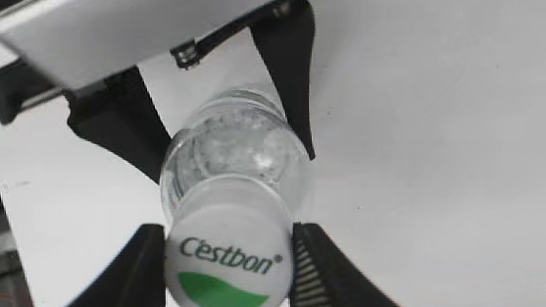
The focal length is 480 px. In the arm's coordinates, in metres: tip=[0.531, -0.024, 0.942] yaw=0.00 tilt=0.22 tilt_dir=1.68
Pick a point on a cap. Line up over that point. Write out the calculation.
Cap: at (230, 267)
Where the gripper would land: (230, 260)
Offset right in the picture: about 0.000 m
Offset up in the picture: about 0.003 m
Picture right, in the arm's axes = (cos(yaw), sin(yaw)) = (cos(0.00), sin(0.00)) = (1.000, 0.000)
Picture up, in the arm's axes = (-sin(yaw), cos(yaw)) = (0.000, 1.000)
Move = offset right * picture right + offset up * picture up = 0.000 * (1.000, 0.000) + 0.003 * (0.000, 1.000) = (0.000, 0.003) m
New position = tip + move = (0.531, -0.024) + (0.000, 0.003) = (0.531, -0.021) m
Distance to move = sqrt(0.000^2 + 0.003^2) = 0.003 m
Lined up already (within 0.02 m)? 0.003 < 0.02, so yes
